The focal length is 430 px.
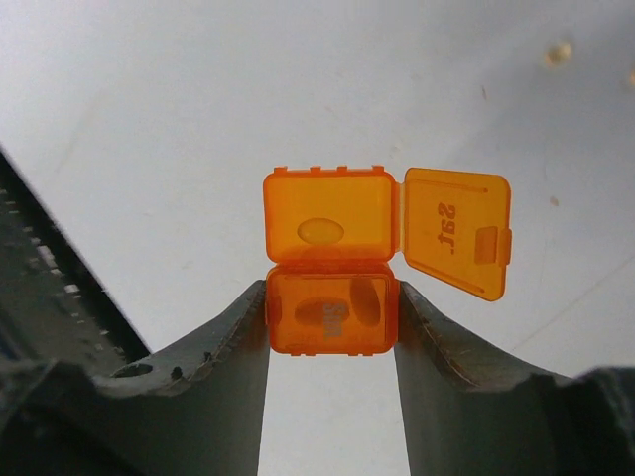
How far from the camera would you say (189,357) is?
3.21 inches

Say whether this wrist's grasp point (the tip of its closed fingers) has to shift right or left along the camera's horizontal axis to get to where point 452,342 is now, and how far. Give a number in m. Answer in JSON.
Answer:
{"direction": "right", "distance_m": 0.023}

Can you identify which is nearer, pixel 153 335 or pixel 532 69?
pixel 532 69

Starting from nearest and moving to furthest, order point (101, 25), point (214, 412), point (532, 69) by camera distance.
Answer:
point (214, 412) → point (532, 69) → point (101, 25)

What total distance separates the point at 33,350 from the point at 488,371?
0.282 m

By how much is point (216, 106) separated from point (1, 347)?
0.646 feet

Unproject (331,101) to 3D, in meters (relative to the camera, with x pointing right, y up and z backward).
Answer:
(0.008, 0.076, -0.237)

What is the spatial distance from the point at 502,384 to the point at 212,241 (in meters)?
0.210

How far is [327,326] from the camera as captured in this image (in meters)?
0.129

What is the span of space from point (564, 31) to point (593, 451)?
0.246 meters

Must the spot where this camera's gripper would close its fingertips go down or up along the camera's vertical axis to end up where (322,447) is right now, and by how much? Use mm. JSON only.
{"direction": "down", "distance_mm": 105}

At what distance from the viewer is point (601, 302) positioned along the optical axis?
0.734 ft

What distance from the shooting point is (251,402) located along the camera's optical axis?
0.107 m

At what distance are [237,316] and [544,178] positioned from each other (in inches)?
7.55

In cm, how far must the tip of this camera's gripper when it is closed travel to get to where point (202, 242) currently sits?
12.5

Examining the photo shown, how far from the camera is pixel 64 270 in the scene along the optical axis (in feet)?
0.856

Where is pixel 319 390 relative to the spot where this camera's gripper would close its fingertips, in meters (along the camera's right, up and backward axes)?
(-0.004, -0.070, -0.097)

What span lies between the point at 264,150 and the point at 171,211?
0.215 feet

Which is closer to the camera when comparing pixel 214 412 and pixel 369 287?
pixel 214 412

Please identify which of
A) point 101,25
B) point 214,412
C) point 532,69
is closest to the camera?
point 214,412

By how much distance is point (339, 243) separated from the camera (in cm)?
12.9

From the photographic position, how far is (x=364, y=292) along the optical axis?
12.6 centimetres

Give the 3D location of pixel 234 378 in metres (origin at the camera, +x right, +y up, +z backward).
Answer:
(-0.017, -0.029, -0.089)

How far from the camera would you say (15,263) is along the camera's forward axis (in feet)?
0.860

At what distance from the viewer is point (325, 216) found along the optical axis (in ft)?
0.420

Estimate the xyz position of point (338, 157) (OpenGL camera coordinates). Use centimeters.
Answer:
(1.2, 4.5, -23.8)
